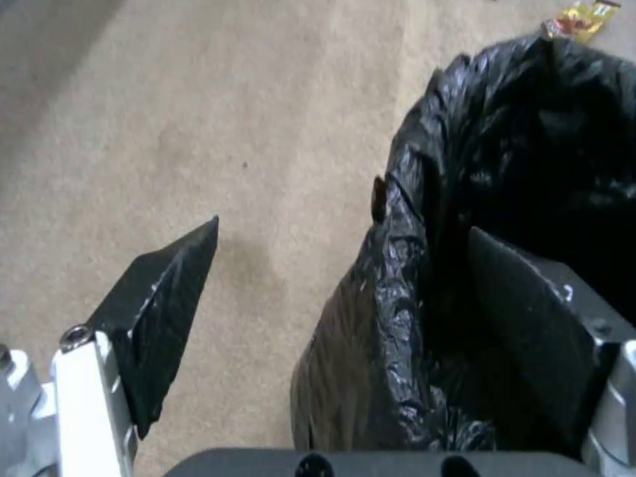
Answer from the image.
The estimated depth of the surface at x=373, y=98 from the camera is 0.55 m.
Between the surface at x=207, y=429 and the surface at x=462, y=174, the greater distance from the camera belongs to the surface at x=207, y=429.
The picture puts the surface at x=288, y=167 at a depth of 0.48 m.
